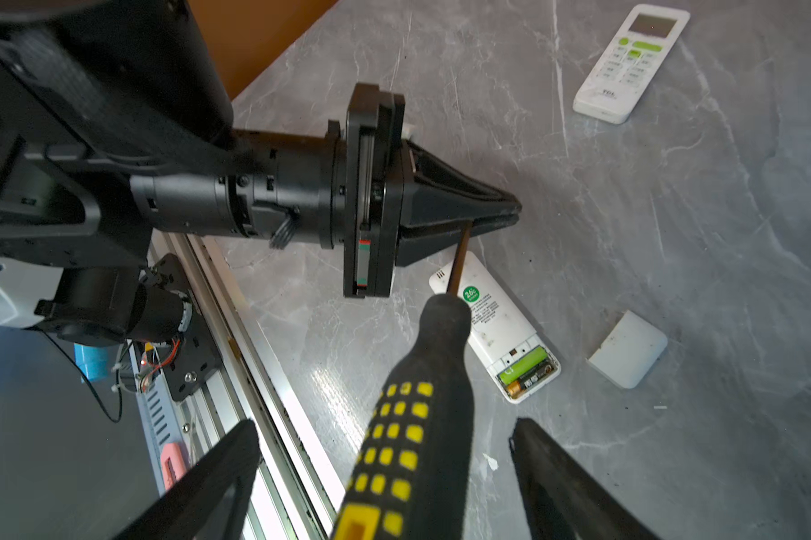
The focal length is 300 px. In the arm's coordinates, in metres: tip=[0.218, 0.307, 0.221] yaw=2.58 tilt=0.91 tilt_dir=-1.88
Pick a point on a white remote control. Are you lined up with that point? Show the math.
White remote control: at (494, 322)
Where the gripper would land if lowered vertically: (450, 410)
Gap right in the image ≈ 0.048 m
Gap up in the image ≈ 0.069 m
Image right, in the arm's axes = (cos(yaw), sin(yaw)) = (cos(2.58), sin(2.58)) = (-0.846, 0.533)
Image up, in the arm's axes = (-sin(yaw), cos(yaw)) = (-0.533, -0.846)
Move = gap right × image right + gap up × image up = 0.048 × (-0.846, 0.533) + 0.069 × (-0.533, -0.846) = (-0.077, -0.033) m
Goal = tip + move = (0.218, 0.307) + (-0.077, -0.033) = (0.141, 0.274) m
Length of the move = √((-0.077)² + (-0.033)²) = 0.084 m
Lined up (within 0.02 m)? 0.084 ≥ 0.02, so no
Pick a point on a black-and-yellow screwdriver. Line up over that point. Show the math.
Black-and-yellow screwdriver: at (422, 411)
Where the gripper would land if lowered vertically: (450, 410)
Gap right in the image ≈ 0.019 m, after correcting for the viewing angle (in raw pixels, the point is left of the landing spot)
Gap up in the image ≈ 0.007 m
Image right, in the arm's axes = (cos(yaw), sin(yaw)) = (cos(2.58), sin(2.58)) = (-0.846, 0.533)
Image up, in the arm's axes = (-sin(yaw), cos(yaw)) = (-0.533, -0.846)
Move = gap right × image right + gap up × image up = 0.019 × (-0.846, 0.533) + 0.007 × (-0.533, -0.846) = (-0.020, 0.004) m
Goal = tip + move = (0.218, 0.307) + (-0.020, 0.004) = (0.198, 0.311) m
Length of the move = √((-0.020)² + 0.004²) = 0.02040 m
Lined up already (within 0.02 m)? 0.02040 ≥ 0.02, so no
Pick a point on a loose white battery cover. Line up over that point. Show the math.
Loose white battery cover: at (626, 348)
Where the gripper would land if lowered vertically: (450, 410)
Gap right in the image ≈ 0.146 m
Gap up in the image ≈ 0.044 m
Image right, in the arm's axes = (cos(yaw), sin(yaw)) = (cos(2.58), sin(2.58)) = (-0.846, 0.533)
Image up, in the arm's axes = (-sin(yaw), cos(yaw)) = (-0.533, -0.846)
Move = gap right × image right + gap up × image up = 0.146 × (-0.846, 0.533) + 0.044 × (-0.533, -0.846) = (-0.147, 0.041) m
Goal = tip + move = (0.218, 0.307) + (-0.147, 0.041) = (0.071, 0.348) m
Length of the move = √((-0.147)² + 0.041²) = 0.153 m
Lined up already (within 0.02 m)? 0.153 ≥ 0.02, so no
